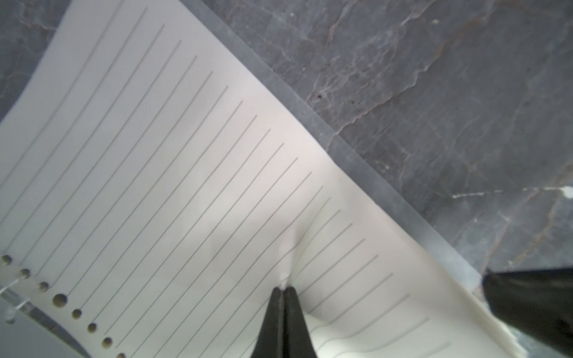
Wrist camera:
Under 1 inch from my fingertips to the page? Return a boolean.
false
